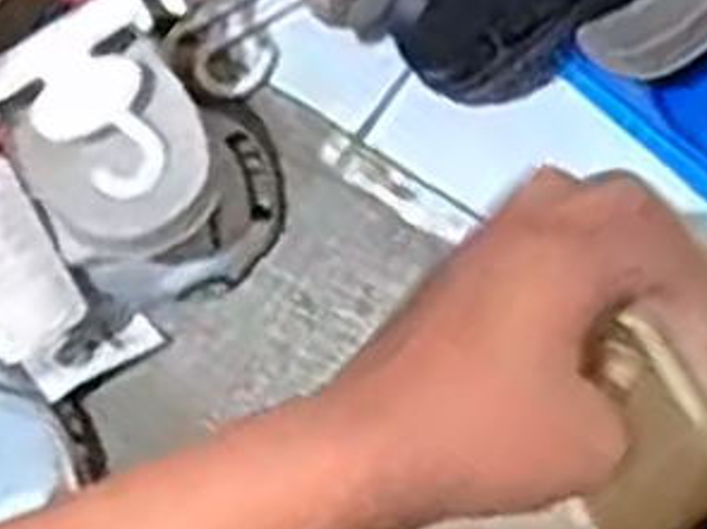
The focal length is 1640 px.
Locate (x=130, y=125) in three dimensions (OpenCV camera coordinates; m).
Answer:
(-0.092, -0.058, 0.687)

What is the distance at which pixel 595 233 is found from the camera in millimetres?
512

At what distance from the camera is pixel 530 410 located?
0.487 metres

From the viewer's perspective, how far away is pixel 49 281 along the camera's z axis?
0.720m

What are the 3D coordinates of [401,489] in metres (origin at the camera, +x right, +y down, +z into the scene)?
(0.014, 0.064, 0.472)

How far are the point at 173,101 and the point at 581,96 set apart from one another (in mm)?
228

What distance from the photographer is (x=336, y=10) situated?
2.421 ft

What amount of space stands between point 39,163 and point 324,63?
18.0 cm

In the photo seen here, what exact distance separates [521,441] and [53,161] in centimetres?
27.2

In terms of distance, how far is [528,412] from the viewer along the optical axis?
0.487 meters

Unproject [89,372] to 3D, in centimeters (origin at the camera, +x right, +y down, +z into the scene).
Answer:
(-12.1, 4.9, 77.2)

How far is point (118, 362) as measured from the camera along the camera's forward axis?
774 mm

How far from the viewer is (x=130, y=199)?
68.3 centimetres

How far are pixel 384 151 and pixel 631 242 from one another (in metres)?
0.288

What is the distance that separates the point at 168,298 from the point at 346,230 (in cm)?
8.9

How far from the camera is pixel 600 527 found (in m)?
0.540

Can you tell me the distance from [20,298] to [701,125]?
1.095 feet

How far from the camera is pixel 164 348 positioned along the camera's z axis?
0.784 meters
